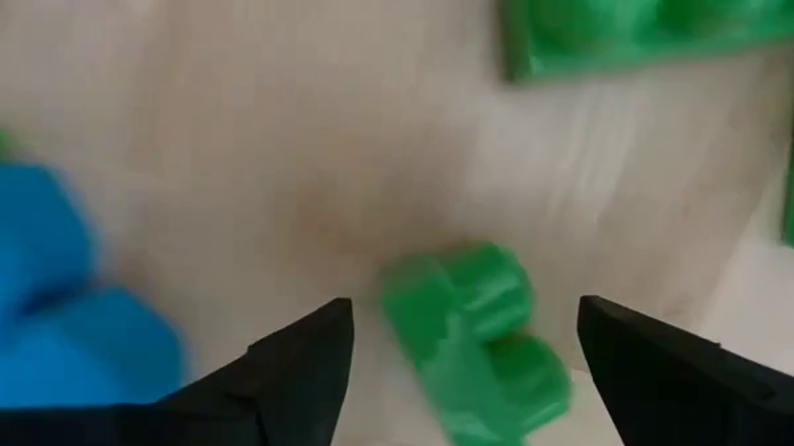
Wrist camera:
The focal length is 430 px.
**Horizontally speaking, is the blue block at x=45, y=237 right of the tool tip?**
Nope

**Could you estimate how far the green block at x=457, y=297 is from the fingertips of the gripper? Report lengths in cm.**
The straight-line distance between the gripper tips and the green block at x=457, y=297 is 0.6 cm.

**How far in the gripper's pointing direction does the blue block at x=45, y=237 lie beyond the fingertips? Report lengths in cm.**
The forward offset of the blue block at x=45, y=237 from the gripper's fingertips along the tool axis is 1.3 cm.

